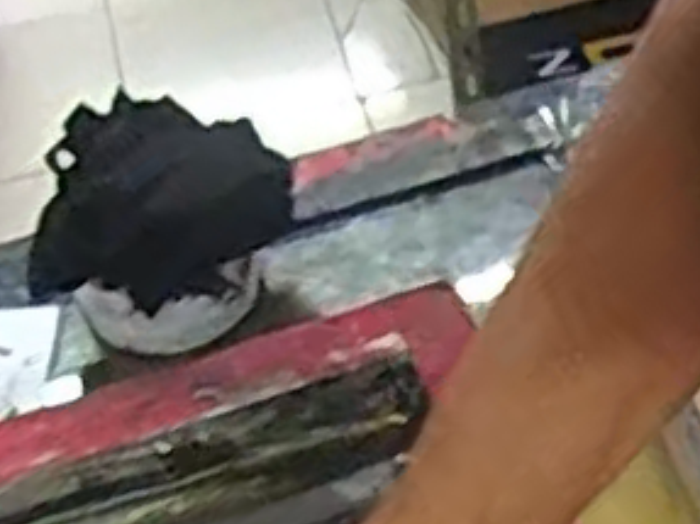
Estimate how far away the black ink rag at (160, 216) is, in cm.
57.7
